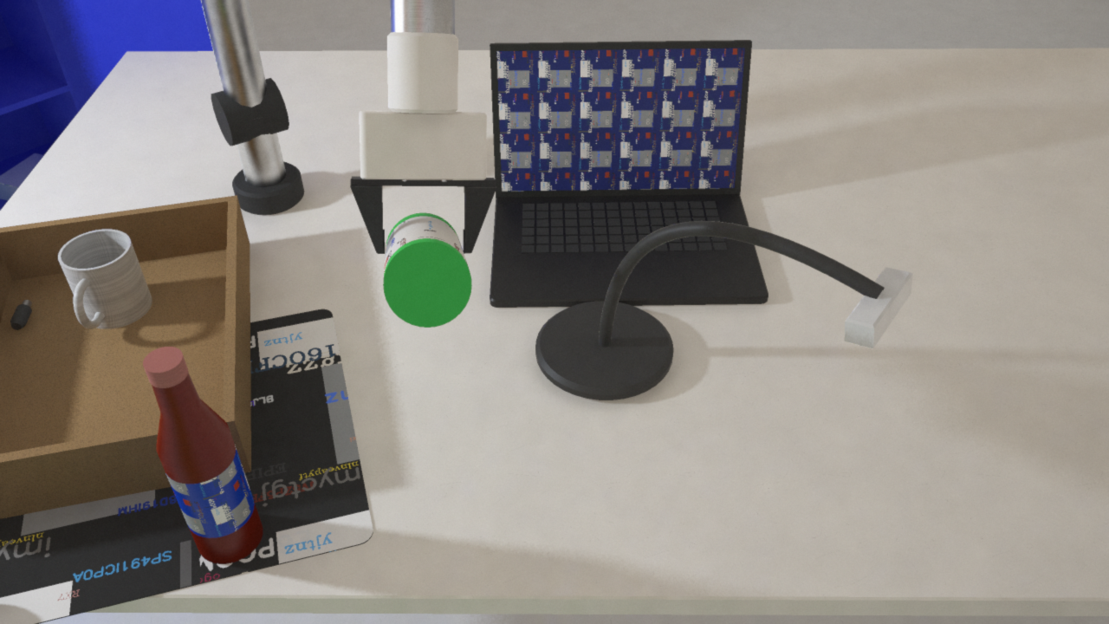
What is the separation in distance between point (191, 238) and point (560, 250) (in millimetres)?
474

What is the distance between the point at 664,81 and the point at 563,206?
21.3 cm

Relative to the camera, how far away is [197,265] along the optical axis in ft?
3.967

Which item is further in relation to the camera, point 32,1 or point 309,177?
point 32,1

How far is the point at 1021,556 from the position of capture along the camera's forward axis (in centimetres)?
87.3

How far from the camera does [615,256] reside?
3.954 feet

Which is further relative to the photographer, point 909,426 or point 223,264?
point 223,264

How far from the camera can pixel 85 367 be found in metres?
1.068

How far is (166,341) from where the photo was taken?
1100mm

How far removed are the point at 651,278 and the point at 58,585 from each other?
71.1cm

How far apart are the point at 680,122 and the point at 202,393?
0.690 metres

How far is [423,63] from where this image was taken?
0.781 meters

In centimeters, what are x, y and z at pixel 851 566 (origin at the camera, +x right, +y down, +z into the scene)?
(27.2, 23.3, 86.7)

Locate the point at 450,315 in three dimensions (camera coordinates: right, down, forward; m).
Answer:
(-0.083, 0.002, 0.756)

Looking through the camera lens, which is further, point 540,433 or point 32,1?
point 32,1

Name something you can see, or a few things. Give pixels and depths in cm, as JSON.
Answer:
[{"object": "bottle", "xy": [202, 464], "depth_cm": 78.7}, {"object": "laptop", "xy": [619, 172], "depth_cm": 129.4}]

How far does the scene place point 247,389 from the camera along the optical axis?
1.019m

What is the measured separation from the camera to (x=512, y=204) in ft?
4.252
